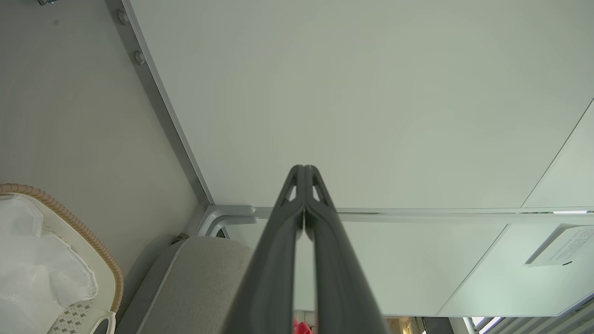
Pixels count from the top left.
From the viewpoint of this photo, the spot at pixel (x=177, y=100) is 0.642m away.
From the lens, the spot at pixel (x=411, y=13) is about 0.480m away.
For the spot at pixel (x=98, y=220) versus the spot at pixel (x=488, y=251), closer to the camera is the spot at pixel (x=98, y=220).
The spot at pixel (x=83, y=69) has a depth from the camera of 0.485m.
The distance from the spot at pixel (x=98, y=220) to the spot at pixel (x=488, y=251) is 1.333m.
